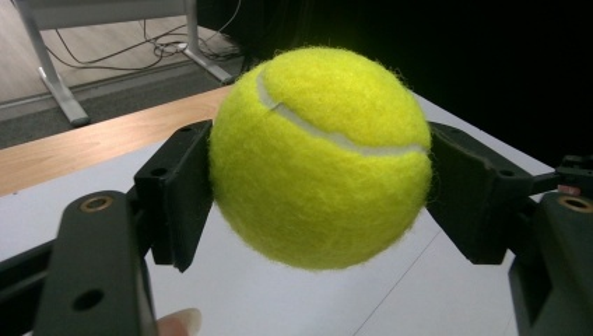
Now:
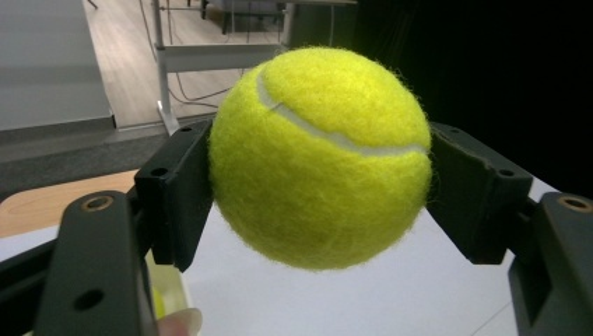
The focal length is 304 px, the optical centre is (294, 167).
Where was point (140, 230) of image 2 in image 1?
on the gripper
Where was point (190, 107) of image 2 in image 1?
[86, 72]
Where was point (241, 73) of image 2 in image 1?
[145, 26]
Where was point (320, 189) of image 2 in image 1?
moved
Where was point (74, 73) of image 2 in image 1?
out of view
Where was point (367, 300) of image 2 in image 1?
[264, 287]
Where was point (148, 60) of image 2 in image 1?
[13, 15]
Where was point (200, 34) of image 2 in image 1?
out of view
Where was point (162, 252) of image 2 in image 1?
on the gripper
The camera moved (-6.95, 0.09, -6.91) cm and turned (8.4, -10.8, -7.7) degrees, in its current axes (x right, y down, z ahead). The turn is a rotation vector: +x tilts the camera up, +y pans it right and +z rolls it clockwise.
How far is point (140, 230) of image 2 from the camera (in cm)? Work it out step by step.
In image 1: it moves with the camera, so can't triangulate
Estimated depth ≈ 7.4 cm
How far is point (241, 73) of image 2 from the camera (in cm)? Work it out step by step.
In image 1: (145, 26)
Lens distortion: small
Without the rotation = (145, 26) rotated by (-8.4, 10.8, 7.7) degrees = (231, 71)
Parallax in x = 231 - 241 = -10 px
Pixels from centre = 231 - 294 = -63 px
Depth = (focal length * move right - pixels from centre * move ahead) / parallax = (304 * (-6.95) - (-63) * (-6.91)) / (-10) = (-2112.8 - 435.33) / (-10) = -2548.13 / (-10) = 254.8 cm
